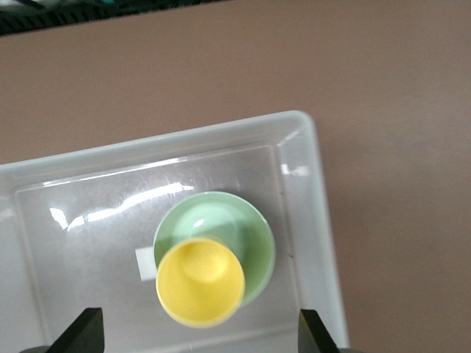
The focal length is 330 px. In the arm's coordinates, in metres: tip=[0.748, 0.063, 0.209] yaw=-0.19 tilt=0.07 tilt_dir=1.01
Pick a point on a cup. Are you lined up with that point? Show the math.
Cup: pixel (199, 283)
Spot straight below the gripper: (208, 258)
Offset right in the image ≈ -0.009 m
Offset up in the image ≈ -0.026 m
Image right, in the arm's axes = (cos(yaw), sin(yaw)) = (cos(-0.19), sin(-0.19)) = (0.982, -0.189)
Image up, in the arm's axes = (-sin(yaw), cos(yaw)) = (0.189, 0.982)
Move = offset right × image right + offset up × image up = -0.009 × (0.982, -0.189) + (-0.026) × (0.189, 0.982) = (-0.014, -0.024) m
Goal = tip + move = (0.748, 0.063) + (-0.014, -0.024) = (0.734, 0.039) m
Distance to move = √((-0.014)² + (-0.024)²) = 0.028 m
Lined up (within 0.02 m)? 0.028 ≥ 0.02, so no
